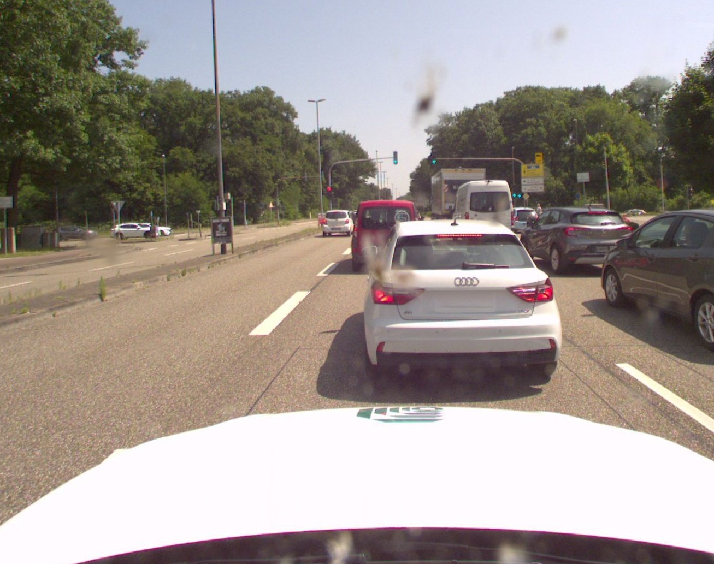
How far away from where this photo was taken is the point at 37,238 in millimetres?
37999

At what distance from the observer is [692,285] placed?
5.76 m

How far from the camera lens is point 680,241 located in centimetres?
635

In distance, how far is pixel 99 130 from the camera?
34291mm

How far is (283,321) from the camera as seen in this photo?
7564 mm

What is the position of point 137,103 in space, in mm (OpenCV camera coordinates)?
(-15415, -12551, 37186)

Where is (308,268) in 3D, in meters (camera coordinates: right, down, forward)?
(-1.23, -0.41, 14.24)

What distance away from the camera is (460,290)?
4.47m

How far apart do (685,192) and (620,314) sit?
8069cm

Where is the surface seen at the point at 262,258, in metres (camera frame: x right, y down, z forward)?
(-3.04, -0.84, 17.73)

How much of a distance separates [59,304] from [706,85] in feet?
84.2

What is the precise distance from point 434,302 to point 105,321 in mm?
5463

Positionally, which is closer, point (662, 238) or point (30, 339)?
point (662, 238)

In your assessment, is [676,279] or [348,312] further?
[348,312]

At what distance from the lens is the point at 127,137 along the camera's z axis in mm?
39339

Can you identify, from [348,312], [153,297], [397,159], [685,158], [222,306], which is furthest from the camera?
[397,159]

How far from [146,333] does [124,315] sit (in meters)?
1.37

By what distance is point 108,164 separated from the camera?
34.3 m

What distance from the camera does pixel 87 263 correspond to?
22.5 metres

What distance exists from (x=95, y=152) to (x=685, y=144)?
34128 mm

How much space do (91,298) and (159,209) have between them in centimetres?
7067

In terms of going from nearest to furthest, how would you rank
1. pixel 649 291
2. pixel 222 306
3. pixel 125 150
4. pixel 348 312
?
1. pixel 649 291
2. pixel 348 312
3. pixel 222 306
4. pixel 125 150
